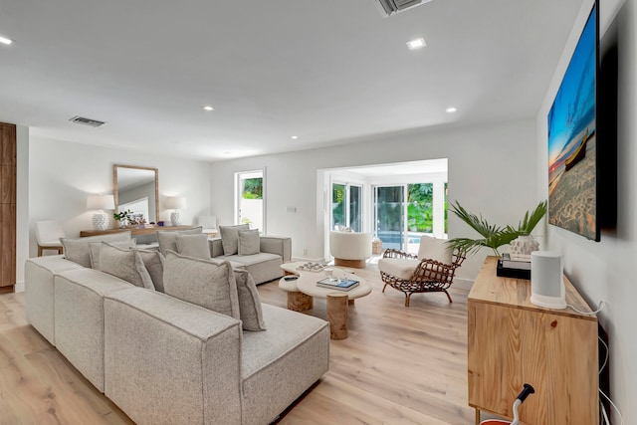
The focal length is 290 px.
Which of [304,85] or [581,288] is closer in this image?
[581,288]

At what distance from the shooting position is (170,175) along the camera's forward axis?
6.50 m

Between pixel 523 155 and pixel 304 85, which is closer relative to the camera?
pixel 304 85

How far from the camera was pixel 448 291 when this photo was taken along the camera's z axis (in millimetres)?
4109

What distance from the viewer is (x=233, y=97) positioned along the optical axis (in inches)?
119

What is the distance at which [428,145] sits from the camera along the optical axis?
446cm

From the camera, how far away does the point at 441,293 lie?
160 inches

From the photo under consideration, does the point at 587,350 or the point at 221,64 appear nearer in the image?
the point at 587,350

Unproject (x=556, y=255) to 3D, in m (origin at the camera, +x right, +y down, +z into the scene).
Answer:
(1.19, 0.21, 1.43)

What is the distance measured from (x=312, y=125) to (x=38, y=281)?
338 centimetres

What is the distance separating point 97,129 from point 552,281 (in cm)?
546

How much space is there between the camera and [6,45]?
2010mm

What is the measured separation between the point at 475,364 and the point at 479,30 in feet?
6.70

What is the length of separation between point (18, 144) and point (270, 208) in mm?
3996

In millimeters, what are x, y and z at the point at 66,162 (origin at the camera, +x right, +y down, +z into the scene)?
(-4369, -862, 4973)

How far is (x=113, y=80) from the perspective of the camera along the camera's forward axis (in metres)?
2.58

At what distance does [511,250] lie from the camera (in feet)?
8.50

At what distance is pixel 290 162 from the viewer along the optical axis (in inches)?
238

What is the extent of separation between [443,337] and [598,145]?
2082 millimetres

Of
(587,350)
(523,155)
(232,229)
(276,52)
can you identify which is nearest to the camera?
(587,350)

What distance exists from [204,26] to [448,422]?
9.20 feet

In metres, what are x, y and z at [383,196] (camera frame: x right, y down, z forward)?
(1.88, -0.46, 8.27)

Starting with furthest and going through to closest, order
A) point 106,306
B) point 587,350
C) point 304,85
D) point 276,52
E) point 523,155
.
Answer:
point 523,155, point 304,85, point 276,52, point 106,306, point 587,350
